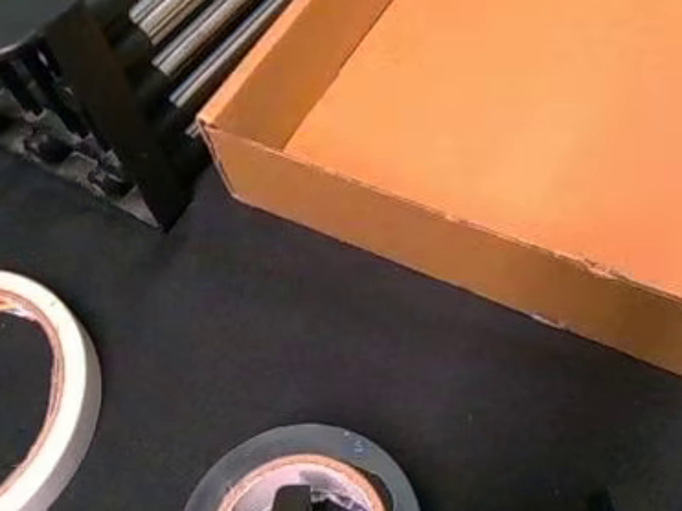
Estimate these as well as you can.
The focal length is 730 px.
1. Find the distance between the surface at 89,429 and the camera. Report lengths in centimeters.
The surface at 89,429 lies at roughly 21.7cm from the camera.
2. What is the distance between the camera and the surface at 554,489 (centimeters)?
The surface at 554,489 lies at roughly 18.7cm from the camera.
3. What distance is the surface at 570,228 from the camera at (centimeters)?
The distance between the lens and the surface at 570,228 is 23.2cm.
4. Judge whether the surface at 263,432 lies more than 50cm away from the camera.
No.
